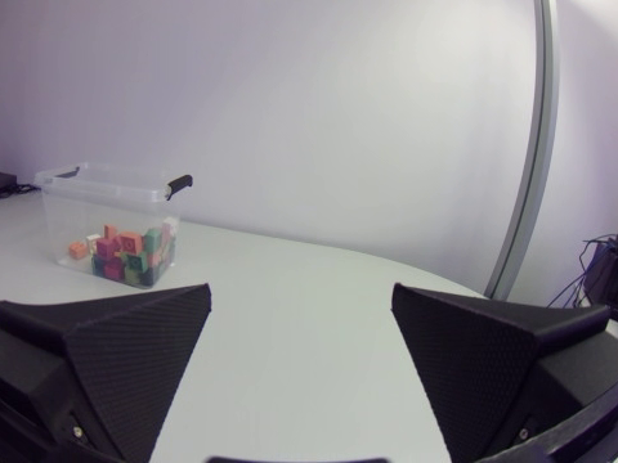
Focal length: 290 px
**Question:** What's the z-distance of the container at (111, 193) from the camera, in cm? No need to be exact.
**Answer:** 36 cm

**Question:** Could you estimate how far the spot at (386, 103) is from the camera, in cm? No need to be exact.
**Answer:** 71 cm

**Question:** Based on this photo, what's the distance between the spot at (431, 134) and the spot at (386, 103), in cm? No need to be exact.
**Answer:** 16 cm

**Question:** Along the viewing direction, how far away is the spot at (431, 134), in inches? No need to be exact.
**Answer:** 29 in

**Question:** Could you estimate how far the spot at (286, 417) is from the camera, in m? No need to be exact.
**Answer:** 0.27 m

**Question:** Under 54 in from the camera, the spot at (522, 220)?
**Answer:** yep

